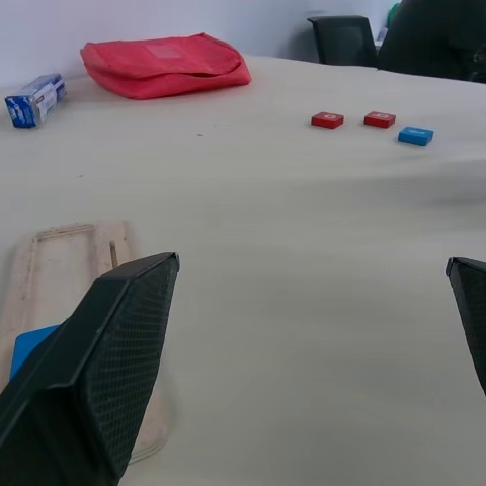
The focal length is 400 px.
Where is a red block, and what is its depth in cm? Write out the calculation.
Location: (328, 120)
Edge pixels: (312, 120), (343, 120)
Span in pixels = 343 - 312 = 31 px
Physical span ≈ 3.8 cm
Distance from the camera = focal length × physical span / span in pixels = 400 × 3.8 / 31 = 49.0 cm
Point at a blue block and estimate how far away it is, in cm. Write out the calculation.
Location: (413, 136)
Edge pixels: (400, 132), (432, 139)
Span in pixels = √((432 - 400)² + (139 - 132)²) = 33 px
Physical span ≈ 3.3 cm
Distance from the camera = focal length × physical span / span in pixels = 400 × 3.3 / 33 = 40.0 cm
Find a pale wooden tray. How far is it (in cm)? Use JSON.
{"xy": [60, 260], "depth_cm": 22.8}
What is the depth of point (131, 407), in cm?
7.1
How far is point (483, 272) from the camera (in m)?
0.087
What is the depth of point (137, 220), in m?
0.277
